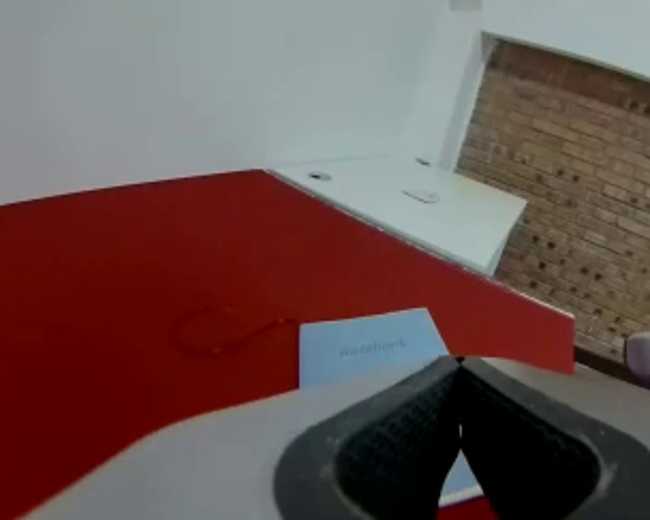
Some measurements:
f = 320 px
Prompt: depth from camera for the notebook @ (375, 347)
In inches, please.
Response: around 13.8 inches

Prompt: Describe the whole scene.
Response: A light blue notebook and a thin red loop of cord or similar lie on a large red surface, with a white surface beyond it. A plain pale wall rises behind, and a brick wall is visible on the right. The dark gripper fingers show at the bottom of the view.

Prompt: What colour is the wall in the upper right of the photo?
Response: Brown

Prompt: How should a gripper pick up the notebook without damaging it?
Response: Grip an edge gently, without creasing the cover

